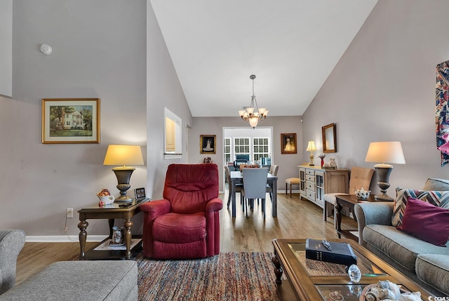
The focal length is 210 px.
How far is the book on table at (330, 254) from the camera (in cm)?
140.4
